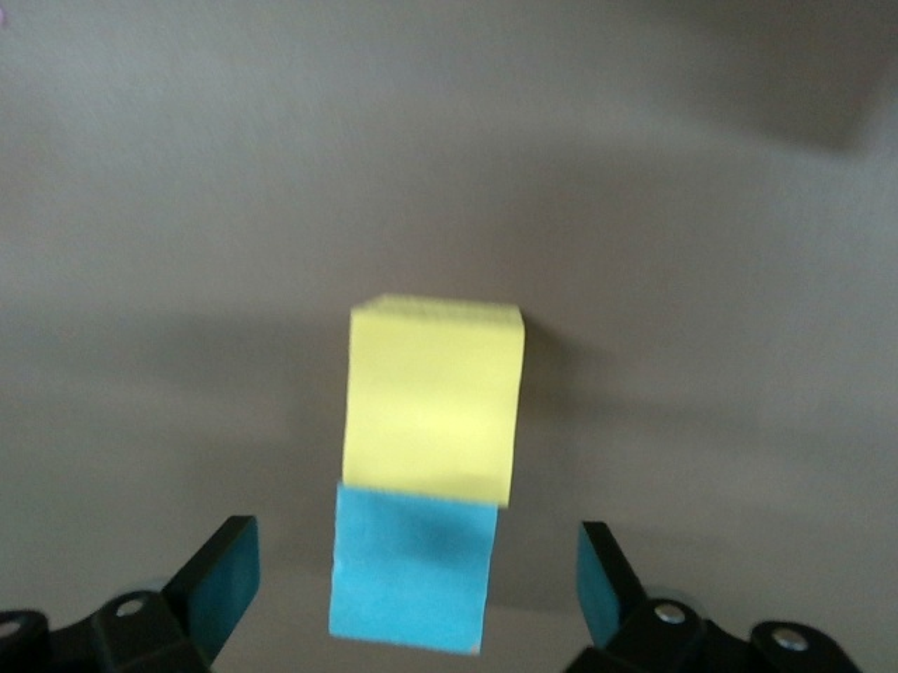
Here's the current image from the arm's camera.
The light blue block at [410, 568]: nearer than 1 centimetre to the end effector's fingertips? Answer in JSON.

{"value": false}

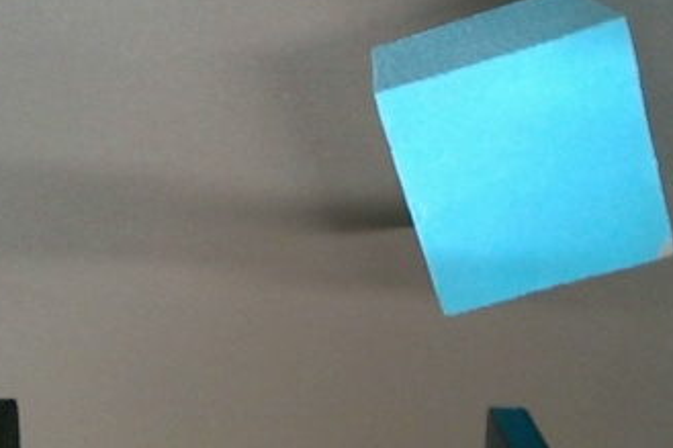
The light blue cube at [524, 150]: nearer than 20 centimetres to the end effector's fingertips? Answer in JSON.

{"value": true}

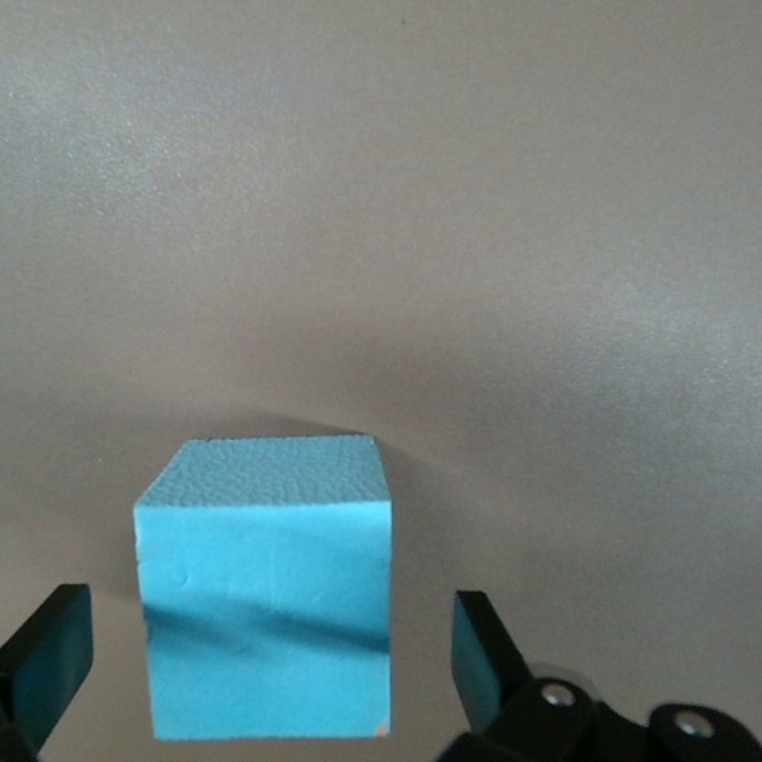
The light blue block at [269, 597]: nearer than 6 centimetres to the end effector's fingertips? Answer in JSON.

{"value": true}

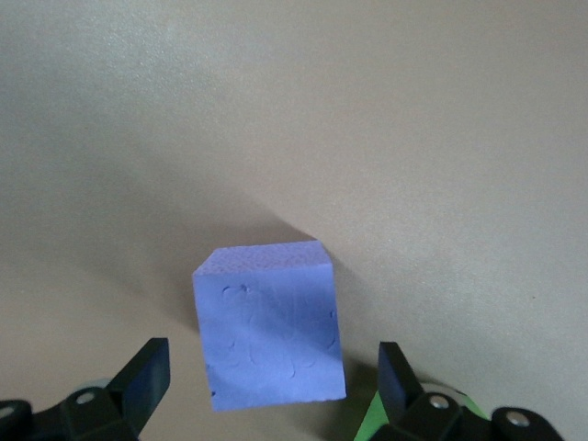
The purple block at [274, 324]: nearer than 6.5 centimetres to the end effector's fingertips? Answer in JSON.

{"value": true}

